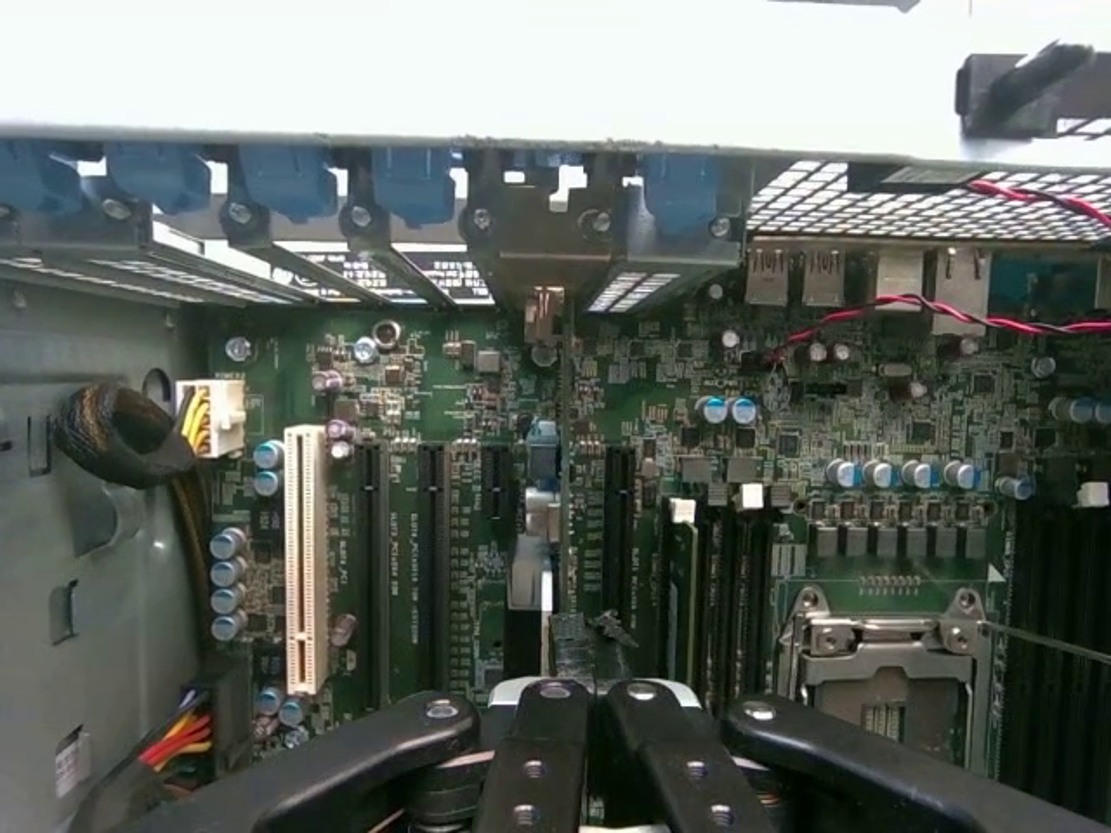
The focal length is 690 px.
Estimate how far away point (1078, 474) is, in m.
0.23
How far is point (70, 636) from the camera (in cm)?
17.1
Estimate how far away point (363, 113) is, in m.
0.07
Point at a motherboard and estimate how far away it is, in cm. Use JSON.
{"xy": [776, 511], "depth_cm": 21.9}
